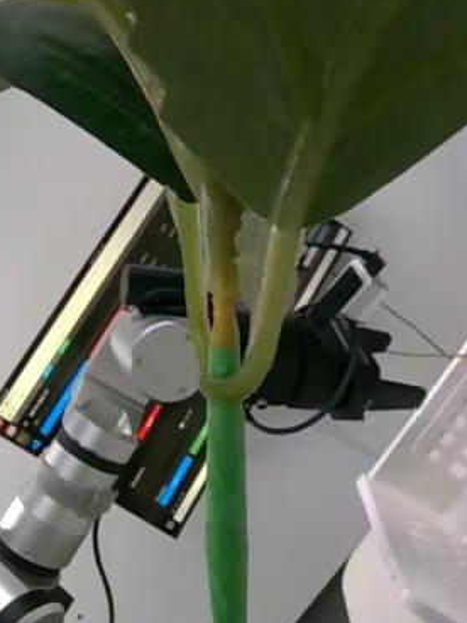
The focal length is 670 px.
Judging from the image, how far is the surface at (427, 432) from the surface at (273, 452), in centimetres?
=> Approximately 170.1cm
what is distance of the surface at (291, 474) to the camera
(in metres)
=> Approximately 2.460m
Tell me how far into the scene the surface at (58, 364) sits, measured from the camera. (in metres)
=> Approximately 1.920m
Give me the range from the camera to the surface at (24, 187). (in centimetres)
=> Approximately 221.0cm
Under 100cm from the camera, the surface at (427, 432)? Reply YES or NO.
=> YES
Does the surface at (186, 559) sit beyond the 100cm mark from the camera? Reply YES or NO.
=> YES
